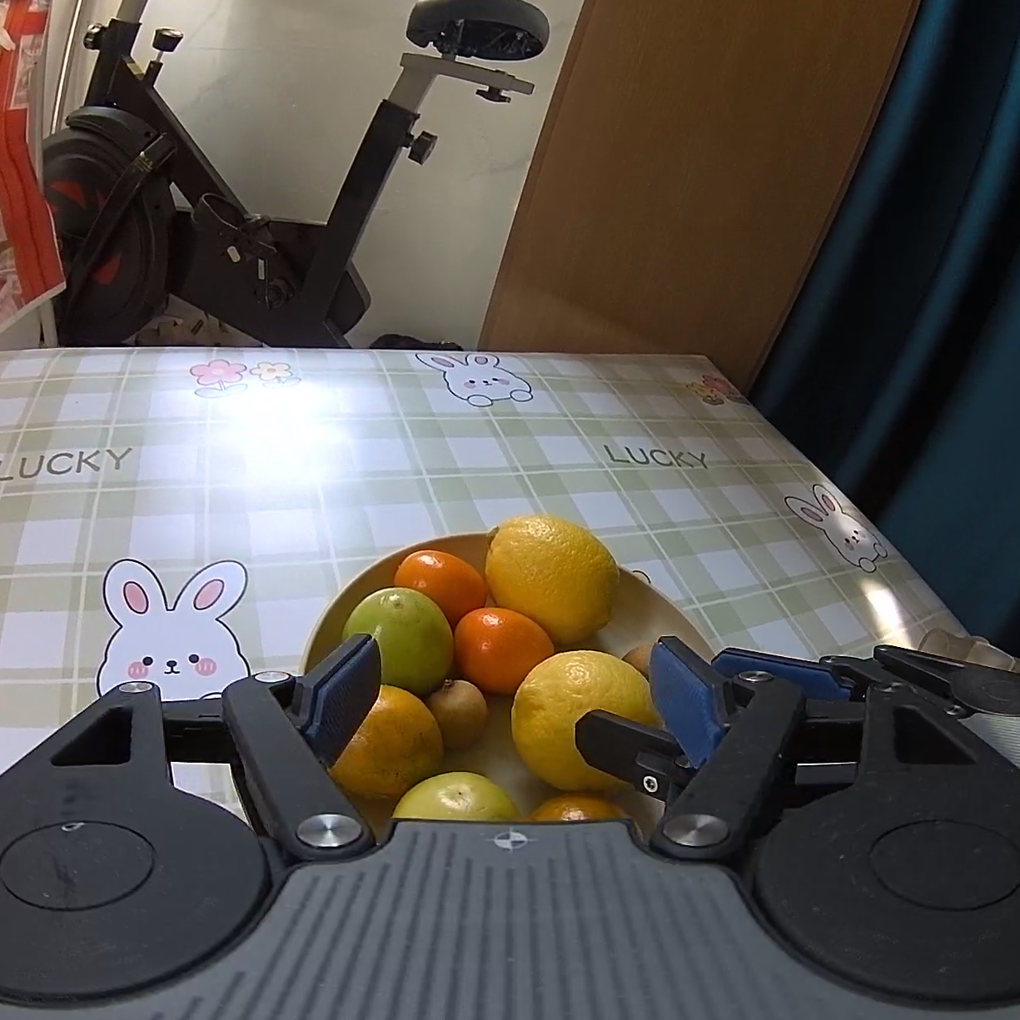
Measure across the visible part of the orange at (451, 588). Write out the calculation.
Actual span ≈ 3.8 cm
Edges: (407, 556), (477, 607)
Span in pixels = √((477 - 407)² + (607 - 556)²) = 87 px
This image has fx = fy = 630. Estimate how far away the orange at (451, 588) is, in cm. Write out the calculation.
Depth = focal length · actual span / span in pixels = 630 · 3.8 / 87 = 27.5 cm
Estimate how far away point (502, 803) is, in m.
0.190
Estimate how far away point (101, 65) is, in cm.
71.5
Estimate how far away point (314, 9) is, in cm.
90.1
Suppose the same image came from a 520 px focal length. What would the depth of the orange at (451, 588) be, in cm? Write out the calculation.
Depth = focal length · actual span / span in pixels = 520 · 3.8 / 87 = 22.7 cm
